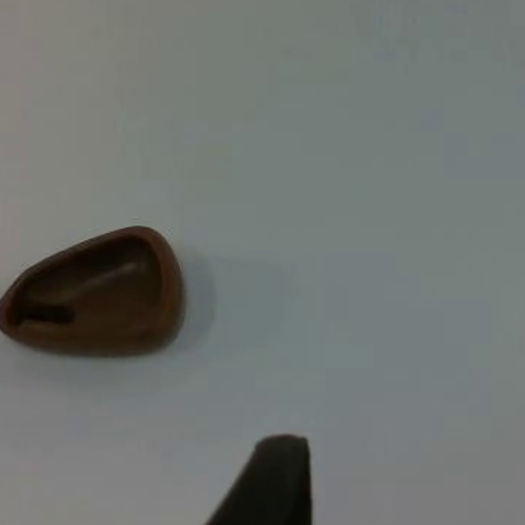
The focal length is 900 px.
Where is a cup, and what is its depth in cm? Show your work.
Position in the image: (93, 292)
Endpoints: (4, 334), (182, 275)
Apparent size = √((182 - 4)² + (334 - 275)²) = 188 px
Physical size ≈ 9.2 cm
Depth = focal length × physical size / apparent size = 900 × 9.2 / 188 = 44.0 cm
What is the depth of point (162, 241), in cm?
48.1
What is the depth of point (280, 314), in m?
0.476
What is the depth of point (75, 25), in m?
0.655
